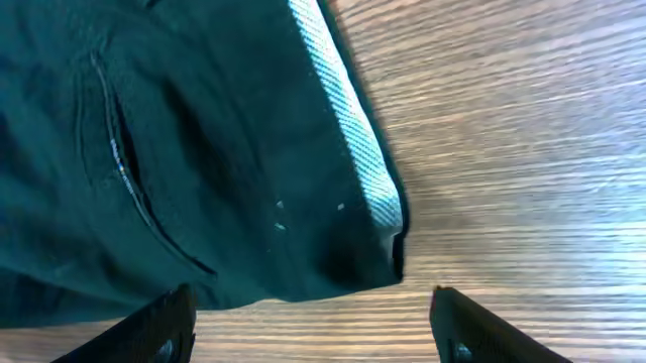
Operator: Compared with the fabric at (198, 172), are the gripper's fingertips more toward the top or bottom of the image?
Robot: Bottom
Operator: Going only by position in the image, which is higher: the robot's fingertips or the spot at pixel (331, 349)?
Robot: The robot's fingertips
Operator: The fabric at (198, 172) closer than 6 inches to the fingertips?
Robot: Yes
